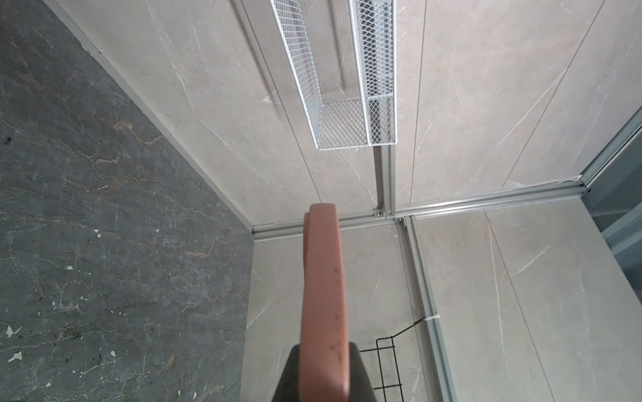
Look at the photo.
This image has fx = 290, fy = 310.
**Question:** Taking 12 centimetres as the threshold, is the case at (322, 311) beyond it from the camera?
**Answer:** no

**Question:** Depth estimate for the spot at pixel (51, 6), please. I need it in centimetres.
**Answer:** 36.6

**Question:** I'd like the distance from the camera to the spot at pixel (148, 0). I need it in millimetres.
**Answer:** 394

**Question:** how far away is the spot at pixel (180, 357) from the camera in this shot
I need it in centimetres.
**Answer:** 50.3

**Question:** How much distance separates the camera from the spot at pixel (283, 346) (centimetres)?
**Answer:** 77.9

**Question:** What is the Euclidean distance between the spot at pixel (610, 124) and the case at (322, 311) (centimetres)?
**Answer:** 85.4

